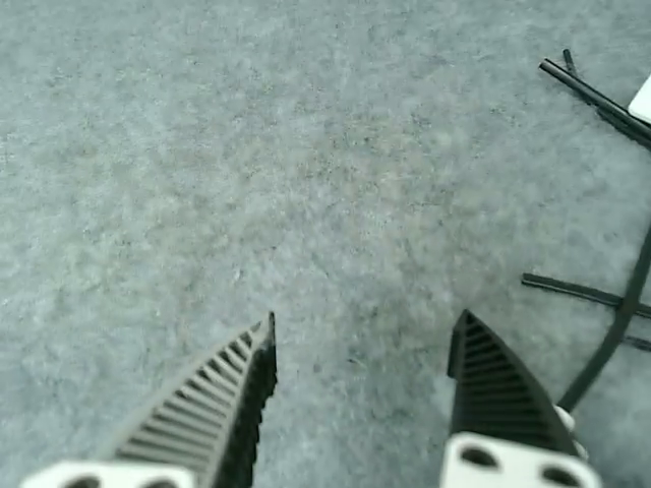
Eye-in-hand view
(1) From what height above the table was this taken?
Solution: 19.9cm
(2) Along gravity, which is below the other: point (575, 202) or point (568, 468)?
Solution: point (575, 202)
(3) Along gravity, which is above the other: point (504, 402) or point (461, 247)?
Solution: point (504, 402)
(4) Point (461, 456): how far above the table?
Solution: 11.4cm
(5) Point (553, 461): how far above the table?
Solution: 11.4cm
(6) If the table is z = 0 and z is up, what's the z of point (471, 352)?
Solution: 8.9cm
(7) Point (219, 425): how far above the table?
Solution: 11.2cm
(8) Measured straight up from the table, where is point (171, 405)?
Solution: 11.1cm
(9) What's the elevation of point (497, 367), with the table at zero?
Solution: 9.3cm
